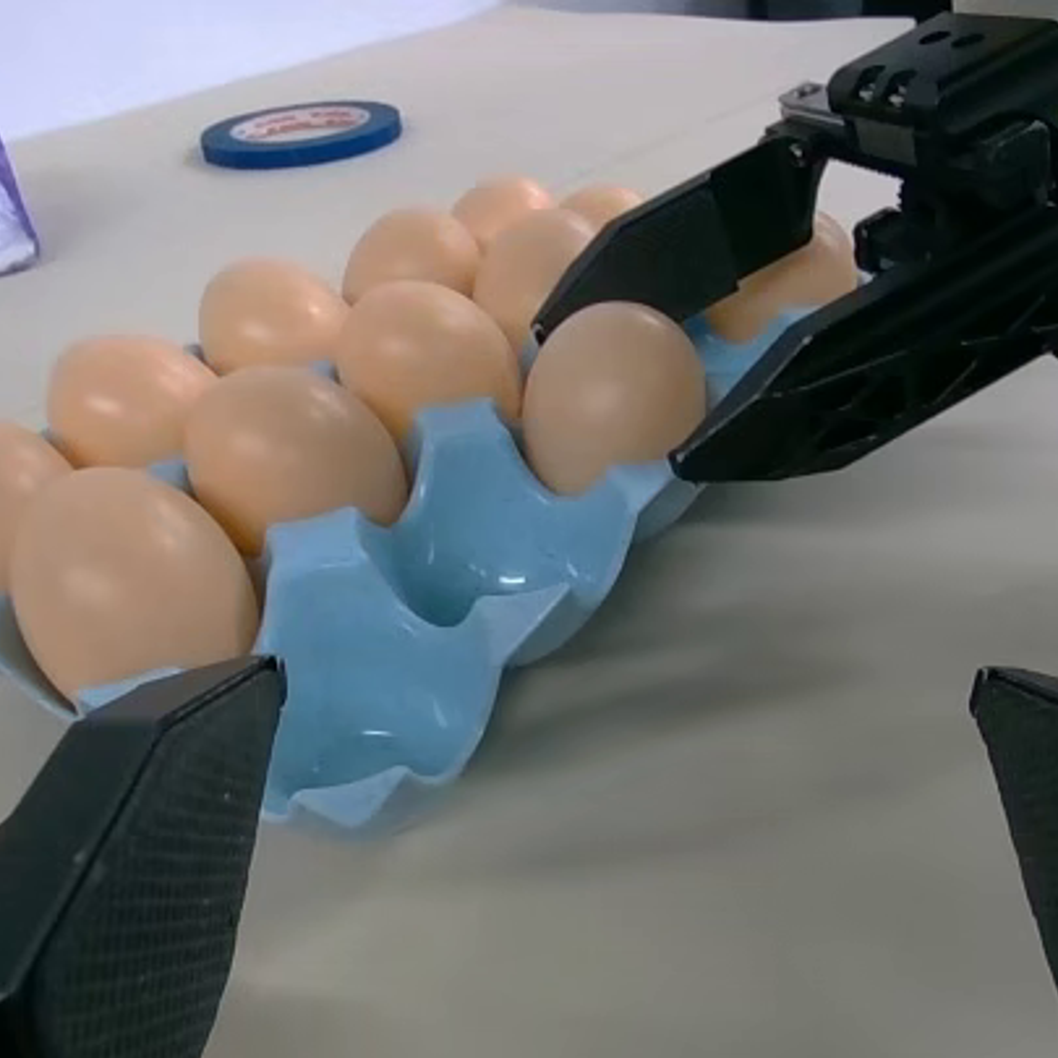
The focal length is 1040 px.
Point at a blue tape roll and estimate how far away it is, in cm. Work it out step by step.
Position in the image: (296, 134)
Endpoints: (199, 147), (402, 124)
Size in the image = sqrt((402 - 199)^2 + (147 - 124)^2) = 204 px
Physical size ≈ 11.9 cm
Depth = focal length * physical size / size in the image = 1040 * 11.9 / 204 = 60.7 cm
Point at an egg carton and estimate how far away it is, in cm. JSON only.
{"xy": [361, 612], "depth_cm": 18.4}
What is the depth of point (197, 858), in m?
0.079
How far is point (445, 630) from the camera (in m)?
0.184
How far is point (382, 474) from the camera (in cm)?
20.6
